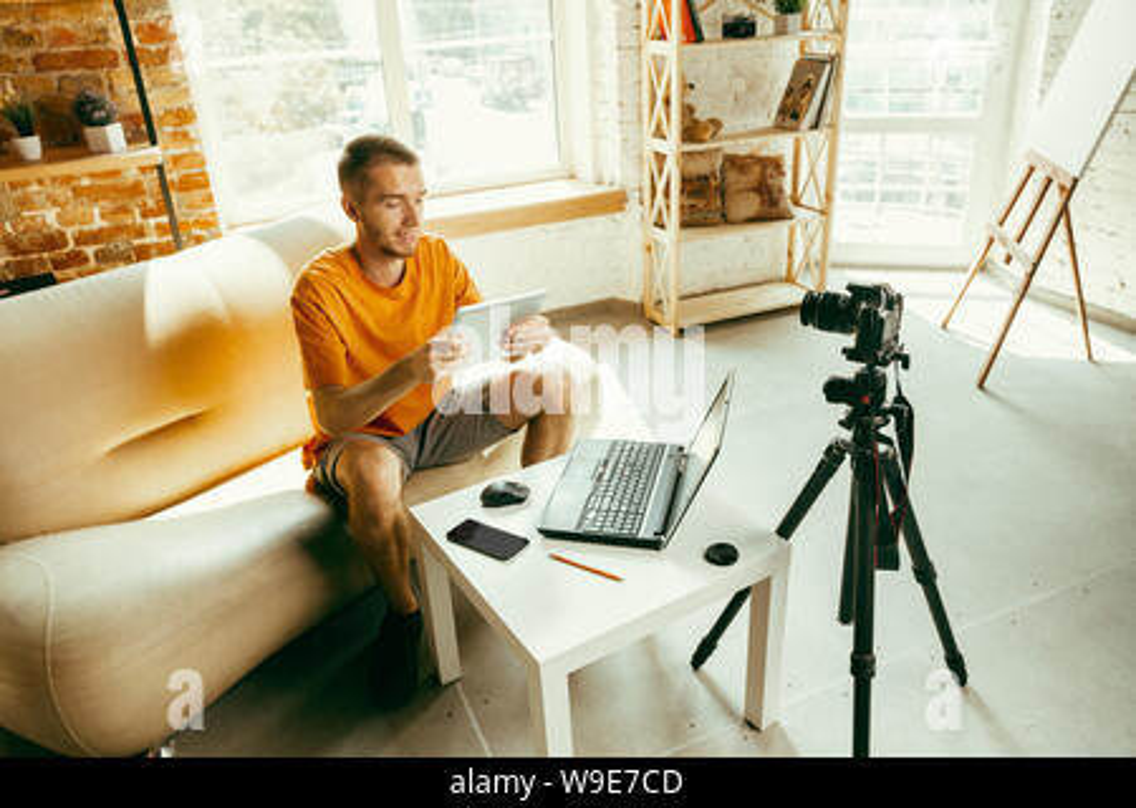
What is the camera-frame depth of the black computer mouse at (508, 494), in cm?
159.2
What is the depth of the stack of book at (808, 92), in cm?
346.7
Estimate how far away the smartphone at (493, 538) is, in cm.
147.9
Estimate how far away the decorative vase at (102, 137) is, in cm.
264.1
